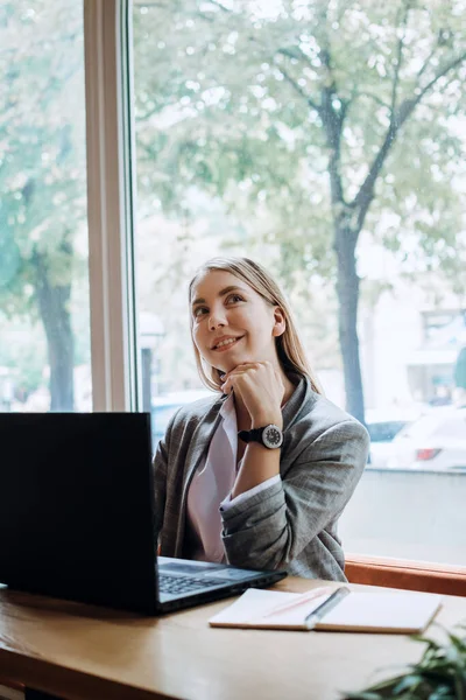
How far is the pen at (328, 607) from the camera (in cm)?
126.8
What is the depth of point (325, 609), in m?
1.241
